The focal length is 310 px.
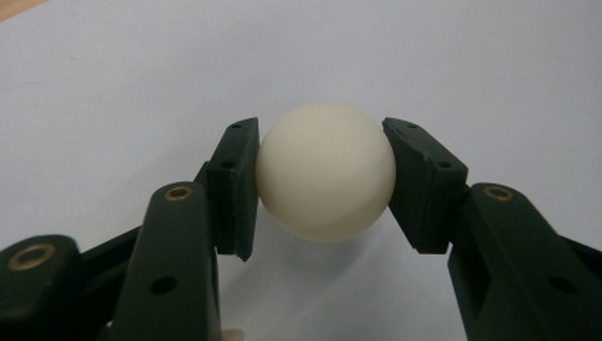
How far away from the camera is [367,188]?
93 millimetres

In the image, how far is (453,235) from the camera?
3.34 inches

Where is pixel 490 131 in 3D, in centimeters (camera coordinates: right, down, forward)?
(8.8, -1.8, 14.2)

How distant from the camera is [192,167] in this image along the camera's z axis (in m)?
0.13

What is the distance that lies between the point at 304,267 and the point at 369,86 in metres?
0.09

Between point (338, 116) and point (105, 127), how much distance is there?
102 mm

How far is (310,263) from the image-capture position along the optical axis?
0.384ft

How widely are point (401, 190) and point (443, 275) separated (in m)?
0.05

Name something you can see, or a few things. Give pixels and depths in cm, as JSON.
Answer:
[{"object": "plain cream ball", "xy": [325, 171], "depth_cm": 9.2}]

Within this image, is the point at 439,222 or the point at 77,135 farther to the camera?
the point at 77,135

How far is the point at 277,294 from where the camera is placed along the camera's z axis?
0.369ft

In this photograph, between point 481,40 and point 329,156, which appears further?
point 481,40

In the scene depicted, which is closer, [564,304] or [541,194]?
[564,304]

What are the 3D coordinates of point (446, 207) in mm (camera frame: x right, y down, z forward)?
(40, 10, 84)

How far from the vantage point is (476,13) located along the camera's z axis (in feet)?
0.55

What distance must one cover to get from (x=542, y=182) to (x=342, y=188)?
0.340ft

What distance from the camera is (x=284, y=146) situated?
0.10 metres

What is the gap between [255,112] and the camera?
139 millimetres
